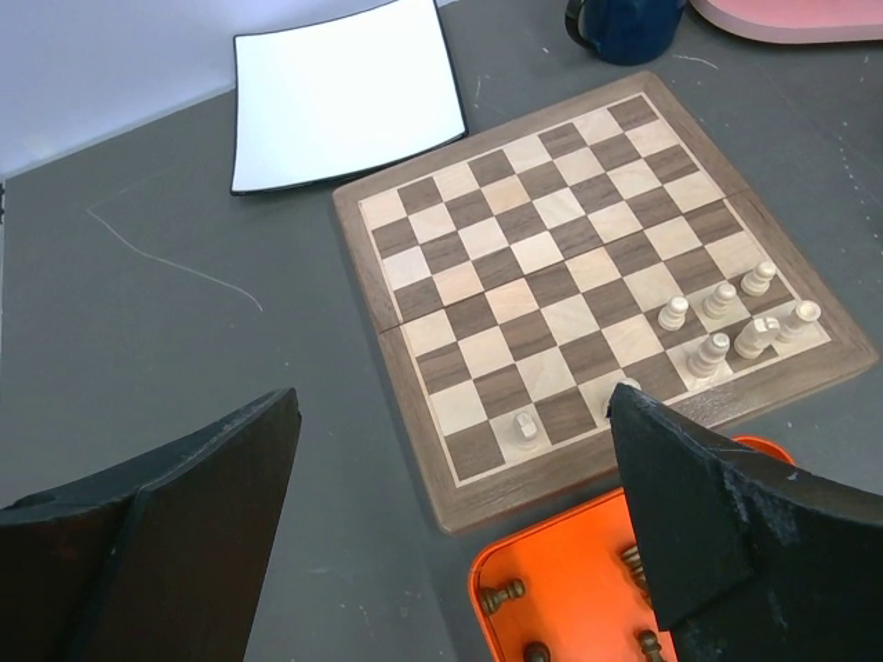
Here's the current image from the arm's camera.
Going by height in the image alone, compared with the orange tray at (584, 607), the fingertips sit higher.
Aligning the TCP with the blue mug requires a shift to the right.
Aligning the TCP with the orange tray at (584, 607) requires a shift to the right.
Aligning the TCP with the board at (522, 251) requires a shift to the right.
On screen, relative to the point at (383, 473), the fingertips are higher.
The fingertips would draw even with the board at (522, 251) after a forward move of 21.7 cm.
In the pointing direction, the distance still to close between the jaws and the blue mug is 41.0 cm.
